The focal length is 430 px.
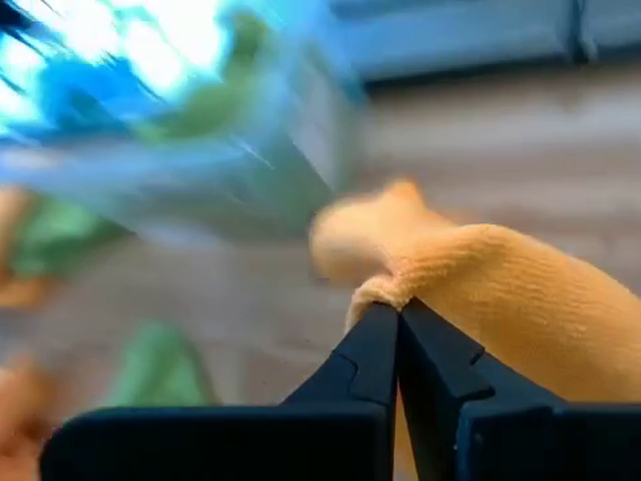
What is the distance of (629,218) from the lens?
265mm

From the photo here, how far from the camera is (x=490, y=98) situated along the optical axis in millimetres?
350

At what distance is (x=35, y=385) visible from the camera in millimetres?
393

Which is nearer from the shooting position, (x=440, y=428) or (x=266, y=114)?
(x=440, y=428)

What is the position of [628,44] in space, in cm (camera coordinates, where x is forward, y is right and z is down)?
(30.3, 23.0, -14.7)

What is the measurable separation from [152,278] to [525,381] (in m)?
0.417

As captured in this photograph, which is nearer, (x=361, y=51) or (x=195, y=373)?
(x=195, y=373)

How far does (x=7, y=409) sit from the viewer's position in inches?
15.15

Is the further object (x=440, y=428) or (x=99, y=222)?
(x=99, y=222)

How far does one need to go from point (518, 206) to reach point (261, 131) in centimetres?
19.1

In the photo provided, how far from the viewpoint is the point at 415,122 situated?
0.374 m

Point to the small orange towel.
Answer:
[385, 286]

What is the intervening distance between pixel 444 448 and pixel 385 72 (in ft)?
1.227

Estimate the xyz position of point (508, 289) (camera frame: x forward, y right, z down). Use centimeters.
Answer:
(11.3, 5.1, 1.3)

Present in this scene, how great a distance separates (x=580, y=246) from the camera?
271mm

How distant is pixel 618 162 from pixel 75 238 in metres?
0.490

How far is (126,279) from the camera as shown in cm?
44.8

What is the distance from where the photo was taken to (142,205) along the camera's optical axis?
1.161ft
